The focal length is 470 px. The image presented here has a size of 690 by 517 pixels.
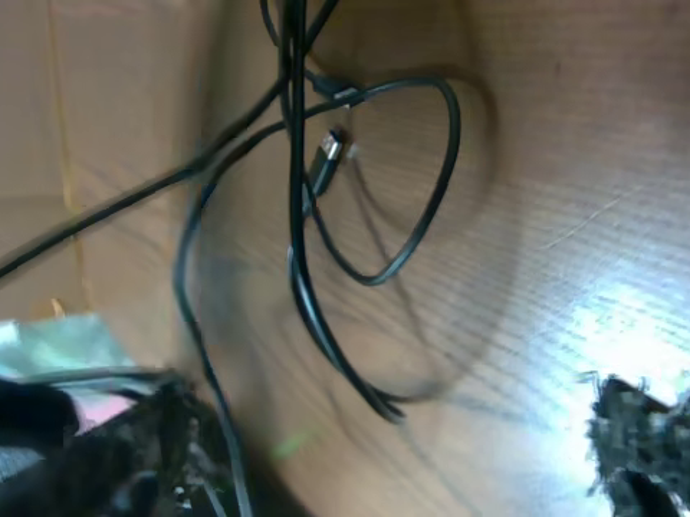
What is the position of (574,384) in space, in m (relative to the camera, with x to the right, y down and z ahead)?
(0.092, 0.051, 0.180)

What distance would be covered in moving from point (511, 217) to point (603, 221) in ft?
0.12

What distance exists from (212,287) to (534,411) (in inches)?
12.21

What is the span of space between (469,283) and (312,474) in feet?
0.74

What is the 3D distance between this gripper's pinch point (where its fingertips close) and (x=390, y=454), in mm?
205

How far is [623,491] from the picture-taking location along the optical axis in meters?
0.08

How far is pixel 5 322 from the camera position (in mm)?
802

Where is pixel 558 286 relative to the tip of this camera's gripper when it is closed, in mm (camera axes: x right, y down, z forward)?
(77, -23, 83)

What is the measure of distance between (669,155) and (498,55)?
0.07m

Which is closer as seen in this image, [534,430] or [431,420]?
[534,430]

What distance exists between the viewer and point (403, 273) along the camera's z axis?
0.24 meters

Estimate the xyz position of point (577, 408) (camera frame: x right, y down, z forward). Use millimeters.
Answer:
(94, 61, 181)

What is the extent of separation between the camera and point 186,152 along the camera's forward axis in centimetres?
41.8

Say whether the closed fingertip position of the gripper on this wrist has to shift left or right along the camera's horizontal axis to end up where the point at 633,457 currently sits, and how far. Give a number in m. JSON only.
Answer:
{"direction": "right", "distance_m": 0.043}

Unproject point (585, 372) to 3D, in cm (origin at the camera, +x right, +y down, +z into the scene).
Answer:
(9.5, 4.5, 17.6)

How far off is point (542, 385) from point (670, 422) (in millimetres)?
129

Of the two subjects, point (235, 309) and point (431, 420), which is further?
point (235, 309)

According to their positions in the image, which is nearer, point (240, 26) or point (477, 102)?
point (477, 102)

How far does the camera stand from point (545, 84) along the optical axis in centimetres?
16.8

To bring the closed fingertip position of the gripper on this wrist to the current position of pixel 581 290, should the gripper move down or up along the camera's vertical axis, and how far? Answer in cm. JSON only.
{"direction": "up", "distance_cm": 2.2}

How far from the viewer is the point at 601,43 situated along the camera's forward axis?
0.493 ft

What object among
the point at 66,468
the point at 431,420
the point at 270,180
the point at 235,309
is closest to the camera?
the point at 66,468

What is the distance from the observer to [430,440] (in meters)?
0.25

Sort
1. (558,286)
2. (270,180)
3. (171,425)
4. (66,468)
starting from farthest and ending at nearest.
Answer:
(270,180), (558,286), (171,425), (66,468)

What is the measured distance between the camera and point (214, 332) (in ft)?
1.46

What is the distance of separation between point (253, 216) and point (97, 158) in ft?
1.27

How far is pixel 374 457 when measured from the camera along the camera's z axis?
0.29 metres
